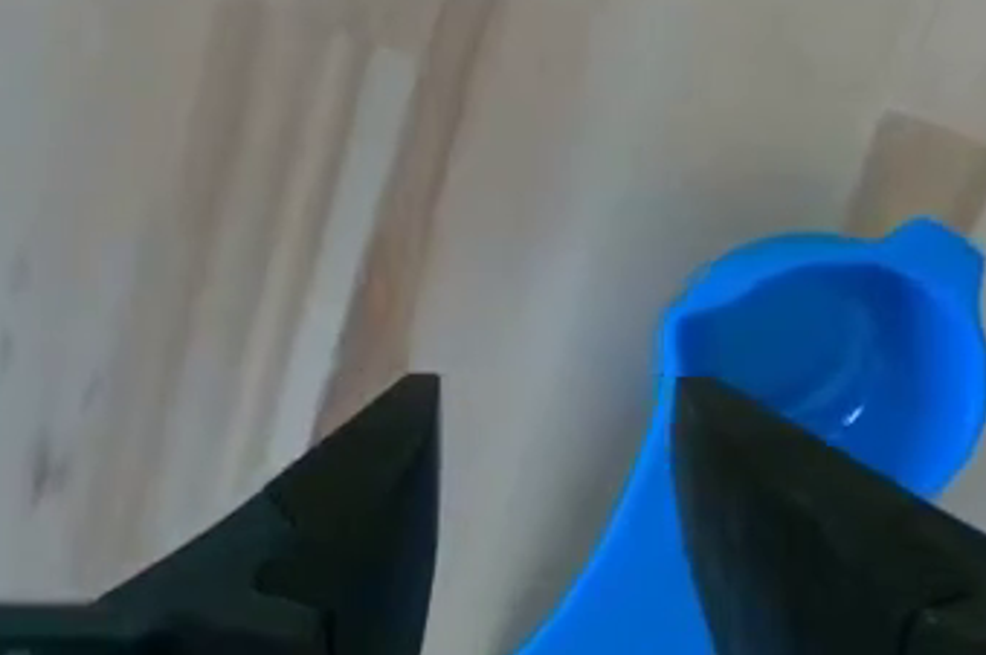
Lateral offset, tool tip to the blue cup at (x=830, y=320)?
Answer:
5.7 cm right
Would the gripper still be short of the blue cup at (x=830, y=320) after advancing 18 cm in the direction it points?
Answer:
No
